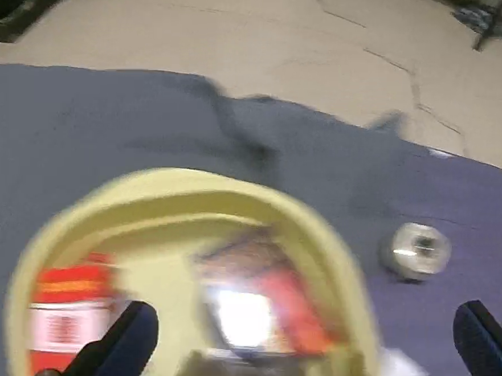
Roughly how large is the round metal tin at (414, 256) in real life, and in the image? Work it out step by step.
Real size ≈ 5.1 cm
Opposite edges: (401, 278), (434, 227)
Size in the image = √((434 - 401)² + (278 - 227)²) = 61 px
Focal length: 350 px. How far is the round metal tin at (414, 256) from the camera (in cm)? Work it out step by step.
Distance = focal length · real size / size in the image = 350 · 5.1 / 61 = 29.3 cm
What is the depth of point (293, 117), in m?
0.316
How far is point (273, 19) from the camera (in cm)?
114.1
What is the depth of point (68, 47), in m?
0.899
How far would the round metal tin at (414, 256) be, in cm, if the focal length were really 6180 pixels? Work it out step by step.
Distance = focal length · real size / size in the image = 6180 · 5.1 / 61 = 516.7 cm
